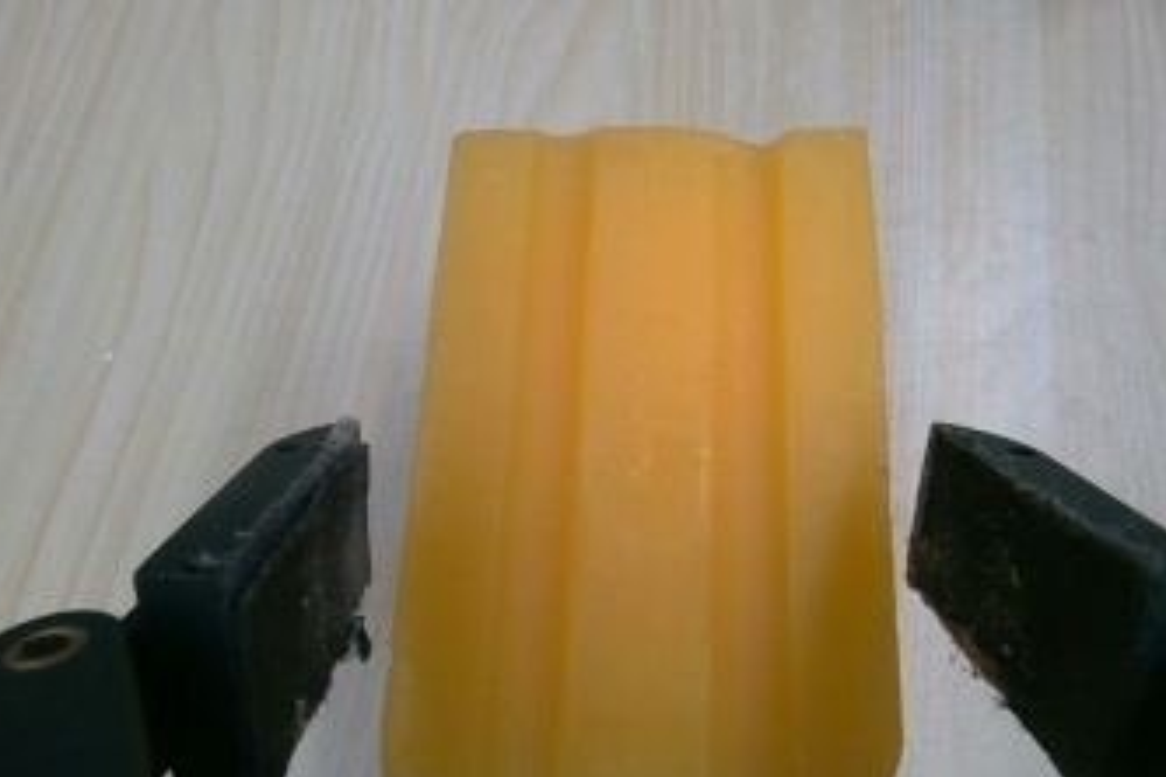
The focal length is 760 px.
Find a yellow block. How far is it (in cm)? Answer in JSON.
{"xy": [646, 474], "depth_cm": 11.0}
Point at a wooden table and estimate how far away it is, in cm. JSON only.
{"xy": [96, 264], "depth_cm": 23.5}
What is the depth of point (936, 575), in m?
0.09
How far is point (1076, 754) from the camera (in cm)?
7.1
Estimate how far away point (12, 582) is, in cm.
20.6
